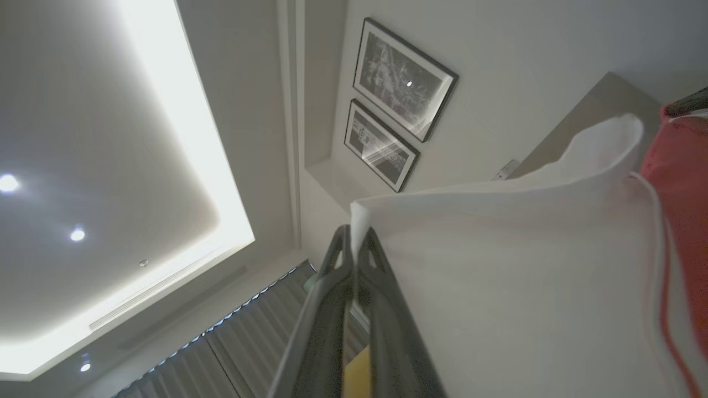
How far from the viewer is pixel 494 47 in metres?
1.101

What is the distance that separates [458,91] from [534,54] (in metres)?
0.352

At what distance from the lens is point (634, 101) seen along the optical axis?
74.3 cm

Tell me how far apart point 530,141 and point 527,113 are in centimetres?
12.0

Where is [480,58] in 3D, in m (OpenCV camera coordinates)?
(0.555, -0.665, 1.159)

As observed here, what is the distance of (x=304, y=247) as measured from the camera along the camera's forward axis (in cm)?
380.4

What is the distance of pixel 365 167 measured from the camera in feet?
7.484

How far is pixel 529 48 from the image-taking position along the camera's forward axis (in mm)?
1039

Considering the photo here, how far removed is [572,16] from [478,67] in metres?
0.365

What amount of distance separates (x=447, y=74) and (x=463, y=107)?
0.181 meters

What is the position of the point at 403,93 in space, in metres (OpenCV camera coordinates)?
(0.286, -0.677, 1.553)

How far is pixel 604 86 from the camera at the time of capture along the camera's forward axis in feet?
2.634

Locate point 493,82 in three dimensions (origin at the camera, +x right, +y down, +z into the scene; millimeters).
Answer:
(633, -584, 1205)

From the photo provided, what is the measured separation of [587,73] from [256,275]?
381.9cm

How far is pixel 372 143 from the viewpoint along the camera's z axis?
2043mm

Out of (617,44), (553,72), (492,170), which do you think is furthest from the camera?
(492,170)

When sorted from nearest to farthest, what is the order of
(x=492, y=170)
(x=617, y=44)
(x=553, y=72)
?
(x=617, y=44) < (x=553, y=72) < (x=492, y=170)

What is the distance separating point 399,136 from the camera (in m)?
1.806

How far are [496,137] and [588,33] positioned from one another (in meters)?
0.509

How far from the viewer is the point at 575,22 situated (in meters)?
0.880

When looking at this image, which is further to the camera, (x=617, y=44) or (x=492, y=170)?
(x=492, y=170)

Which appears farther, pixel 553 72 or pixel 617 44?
pixel 553 72
